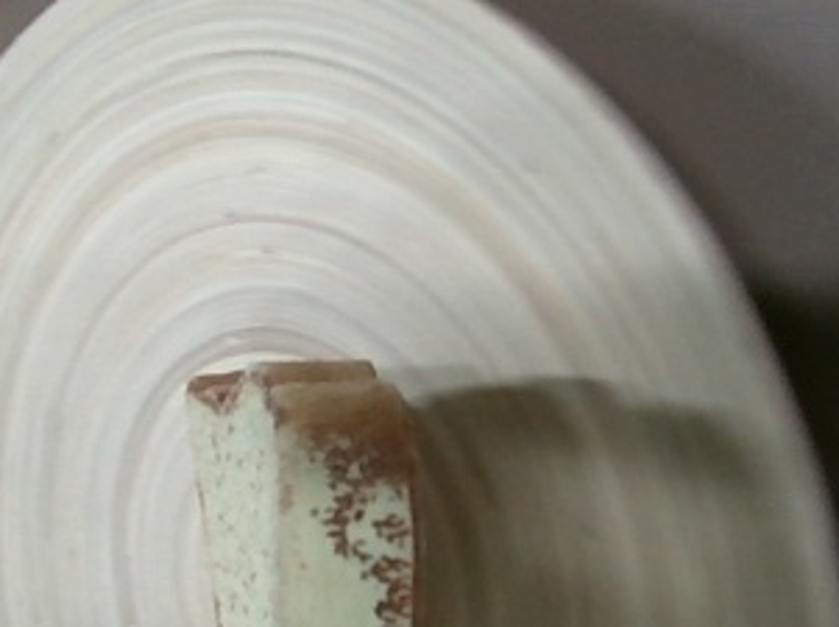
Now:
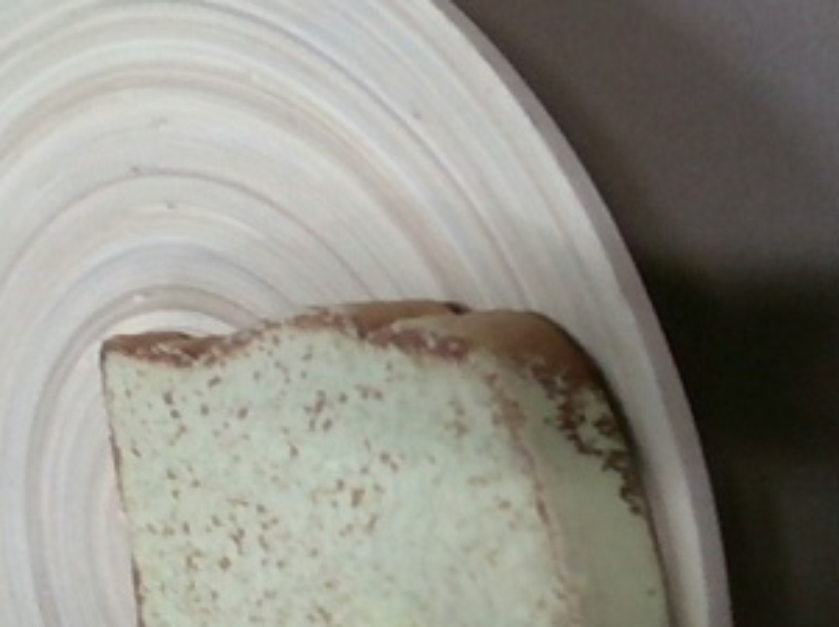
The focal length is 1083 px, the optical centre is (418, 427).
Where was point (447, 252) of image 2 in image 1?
[555, 298]
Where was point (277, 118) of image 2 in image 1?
[378, 166]
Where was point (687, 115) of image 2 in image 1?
[788, 161]
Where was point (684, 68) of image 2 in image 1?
[785, 115]
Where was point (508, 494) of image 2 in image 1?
moved
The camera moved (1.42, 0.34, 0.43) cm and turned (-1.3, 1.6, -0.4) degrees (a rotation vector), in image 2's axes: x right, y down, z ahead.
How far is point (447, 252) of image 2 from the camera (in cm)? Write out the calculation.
In image 1: (555, 298)
Lens distortion: small
Without the rotation = (555, 298) rotated by (1.3, -1.6, 0.4) degrees = (526, 274)
Parallax in x = 526 - 447 = 79 px
Pixels from centre = 526 - 418 = 108 px
Depth = (focal length * move right - pixels from centre * move ahead) / parallax = (1083 * 1.42 - 108 * 0.43) / 79 = (1537.86 - 46.44) / 79 = 1491.42 / 79 = 18.9 cm
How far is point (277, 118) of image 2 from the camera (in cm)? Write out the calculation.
In image 1: (378, 166)
Lens distortion: small
Without the rotation = (378, 166) rotated by (1.3, -1.6, 0.4) degrees = (349, 139)
Parallax in x = 349 - 277 = 72 px
Pixels from centre = 349 - 418 = -69 px
Depth = (focal length * move right - pixels from centre * move ahead) / parallax = (1083 * 1.42 - (-69) * 0.43) / 72 = (1537.86 - (-29.67)) / 72 = 1567.53 / 72 = 21.8 cm
